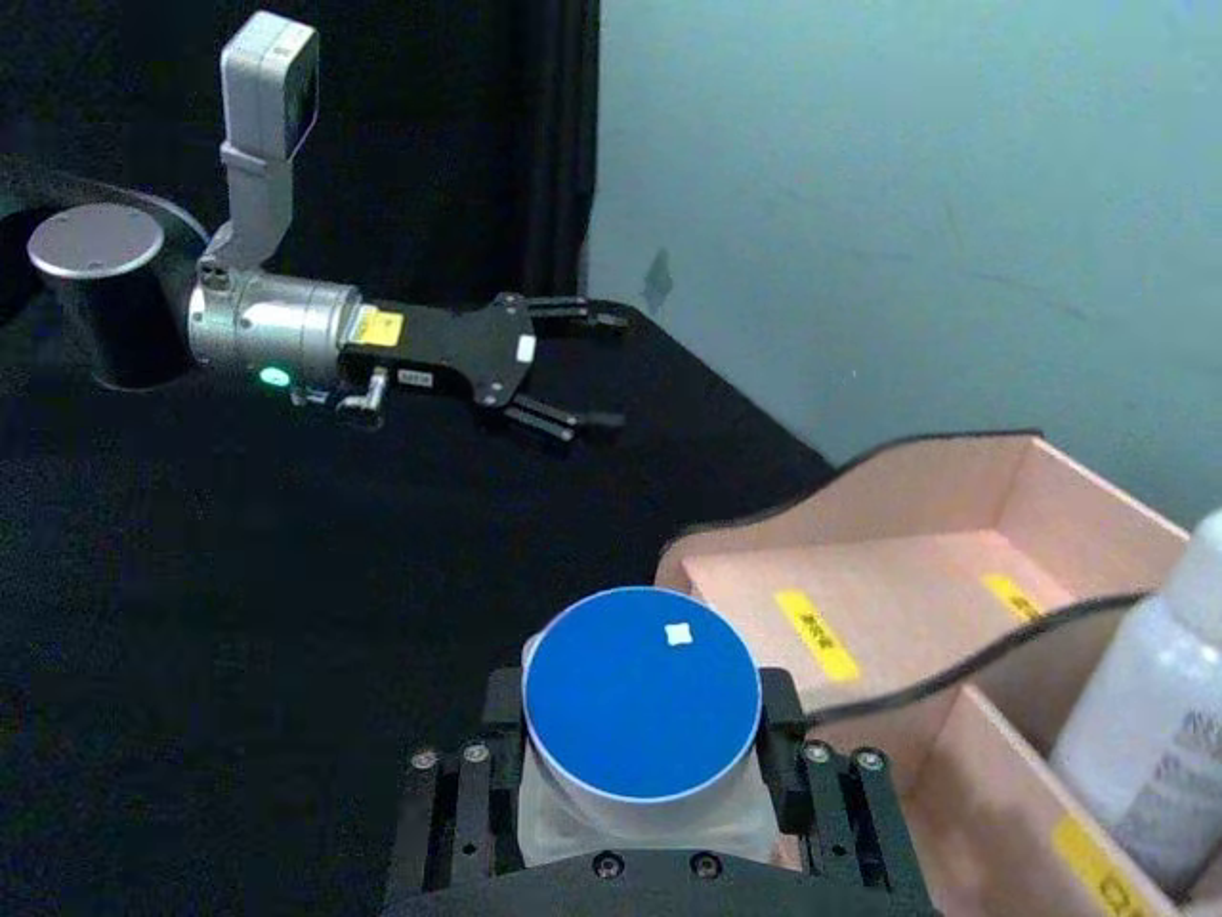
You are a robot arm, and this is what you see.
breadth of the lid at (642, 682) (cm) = 4
